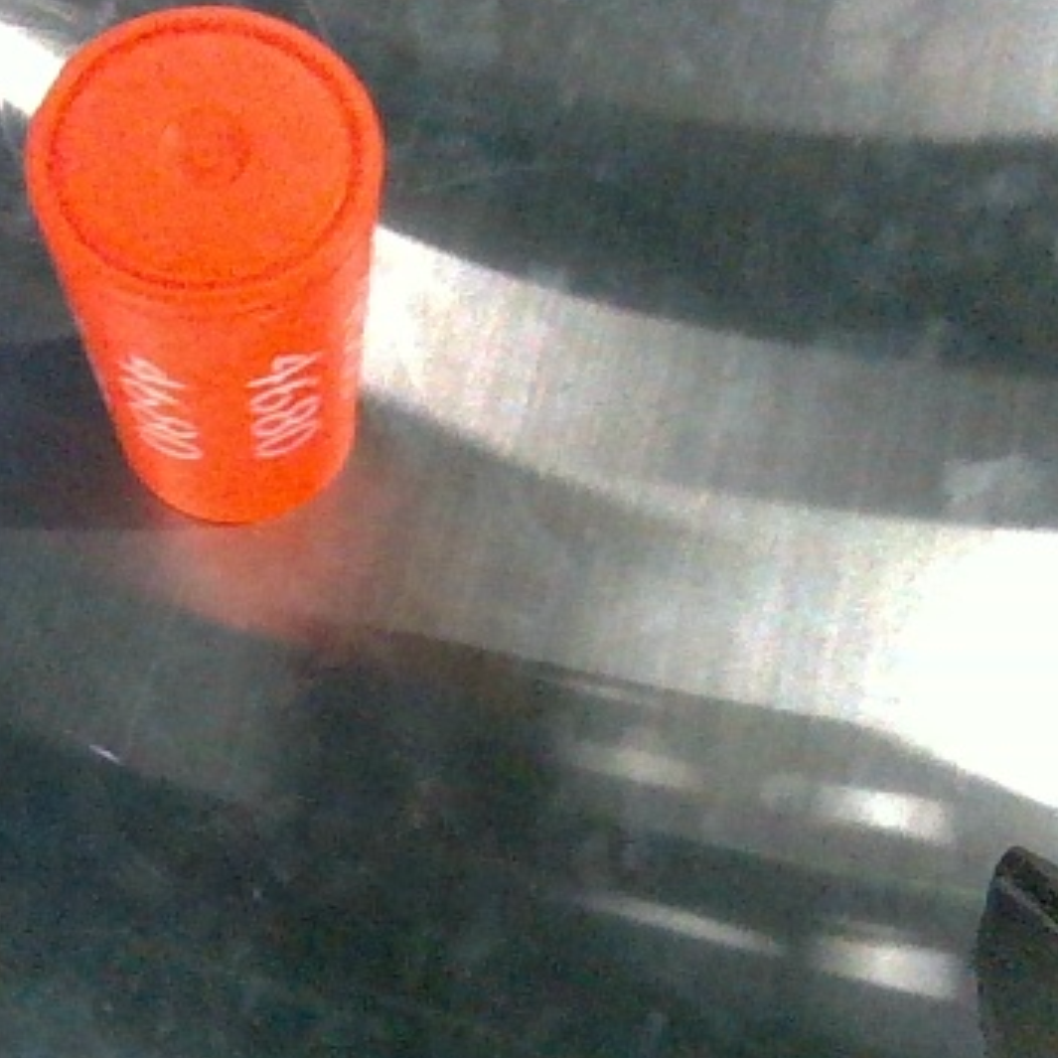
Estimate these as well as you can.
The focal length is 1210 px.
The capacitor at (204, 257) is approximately 4.8 centimetres in width.
